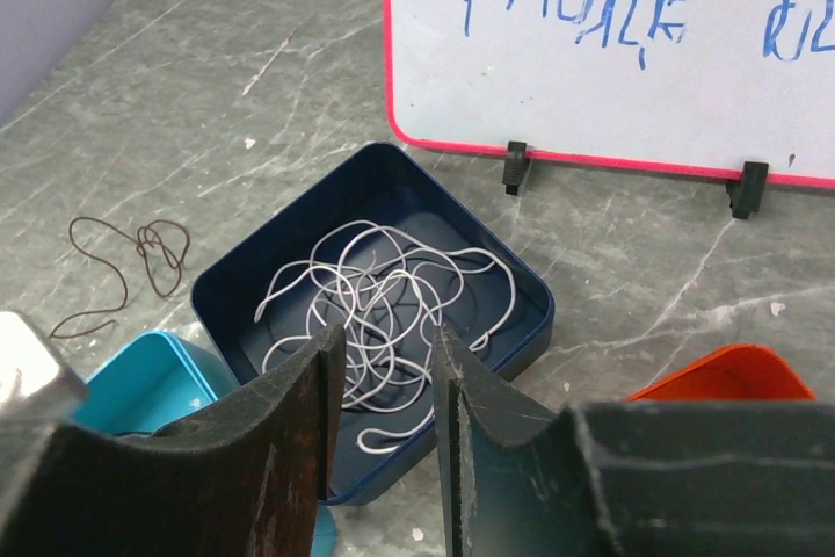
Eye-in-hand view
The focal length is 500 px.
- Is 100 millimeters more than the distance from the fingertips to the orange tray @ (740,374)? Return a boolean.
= False
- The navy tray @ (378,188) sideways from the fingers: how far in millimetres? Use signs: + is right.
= -18
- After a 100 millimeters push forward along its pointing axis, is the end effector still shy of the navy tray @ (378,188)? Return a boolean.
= True
